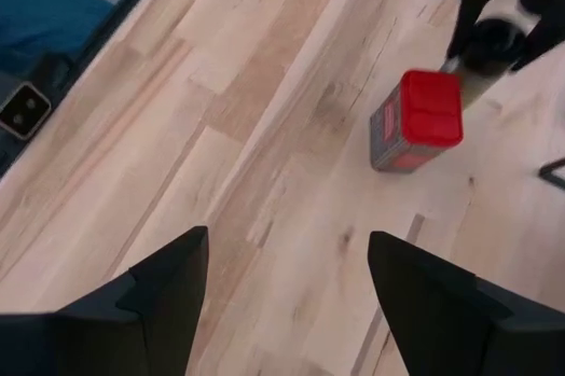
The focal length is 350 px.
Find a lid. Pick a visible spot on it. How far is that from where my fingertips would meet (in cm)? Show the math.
Where the fingertips would meet: at (292, 244), depth ≈ 10.9 cm
Lid: at (430, 88), depth ≈ 28.0 cm
Forward = object depth − fingertip depth = 28.0 − 10.9 = 17.1 cm
Right of the fingertips ≈ 12.8 cm
Down from the fingertips ≈ -9.6 cm
Straight-line distance = √(forward² + right² + down²) = √(17.1² + 12.8² + (-9.6)²) = 23.4 cm
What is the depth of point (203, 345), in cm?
29.7
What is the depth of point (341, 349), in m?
0.301
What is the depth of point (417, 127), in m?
0.271
